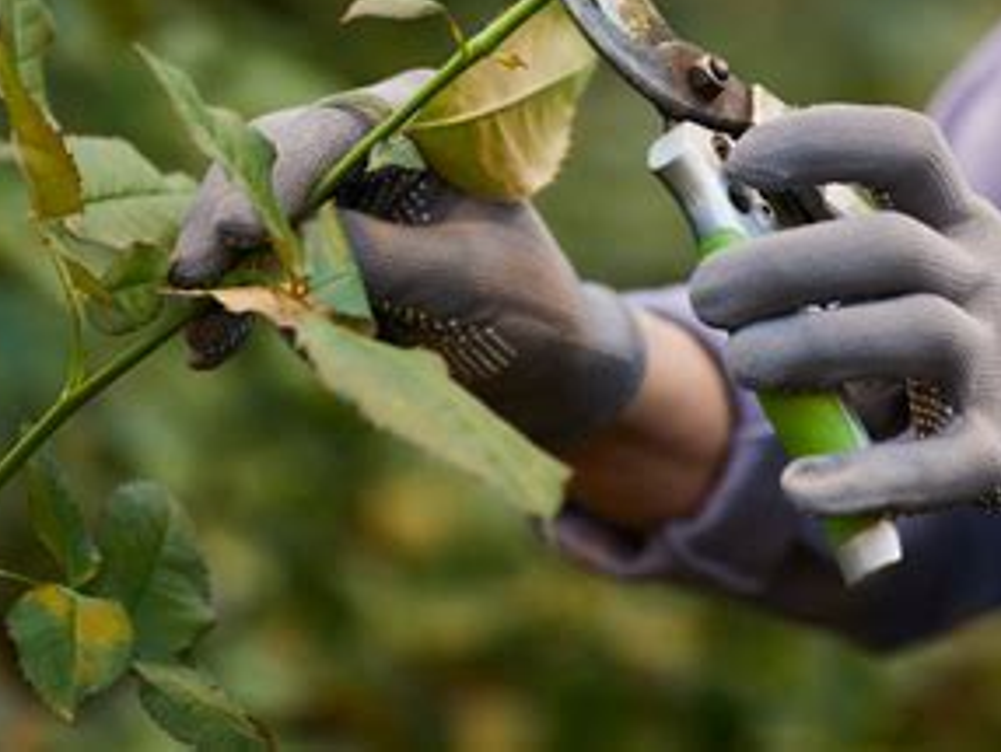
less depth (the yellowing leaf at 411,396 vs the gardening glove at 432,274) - the yellowing leaf
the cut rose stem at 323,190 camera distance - 104.6cm
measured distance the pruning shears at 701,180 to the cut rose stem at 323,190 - 10.3cm
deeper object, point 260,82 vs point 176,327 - point 260,82
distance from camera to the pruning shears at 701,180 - 104.5cm
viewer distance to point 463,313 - 111.7cm
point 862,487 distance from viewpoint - 99.8cm
